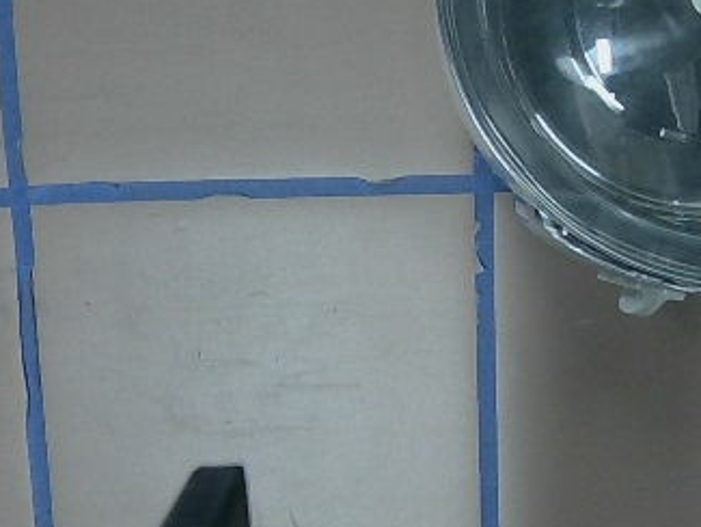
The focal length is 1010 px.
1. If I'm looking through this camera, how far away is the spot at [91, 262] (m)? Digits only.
0.538
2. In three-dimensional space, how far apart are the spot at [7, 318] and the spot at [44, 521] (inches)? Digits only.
4.4
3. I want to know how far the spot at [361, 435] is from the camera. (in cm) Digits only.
53.5
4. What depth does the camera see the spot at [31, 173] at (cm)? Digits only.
53.6
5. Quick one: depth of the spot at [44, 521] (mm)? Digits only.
565
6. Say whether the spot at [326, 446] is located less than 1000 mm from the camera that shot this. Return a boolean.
True
